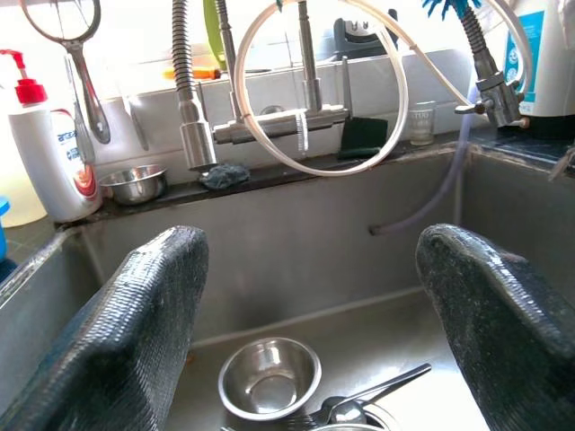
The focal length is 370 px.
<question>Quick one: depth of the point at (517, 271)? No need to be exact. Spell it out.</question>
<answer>seven centimetres</answer>
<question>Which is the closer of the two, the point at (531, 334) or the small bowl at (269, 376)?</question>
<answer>the point at (531, 334)</answer>
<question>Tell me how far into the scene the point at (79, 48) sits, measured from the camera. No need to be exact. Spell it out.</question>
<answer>forty-two centimetres</answer>
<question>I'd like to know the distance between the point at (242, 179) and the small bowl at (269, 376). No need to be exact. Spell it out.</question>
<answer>twenty-five centimetres</answer>
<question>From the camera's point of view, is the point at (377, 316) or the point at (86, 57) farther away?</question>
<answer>the point at (377, 316)</answer>
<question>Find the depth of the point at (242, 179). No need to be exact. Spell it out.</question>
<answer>forty-seven centimetres</answer>
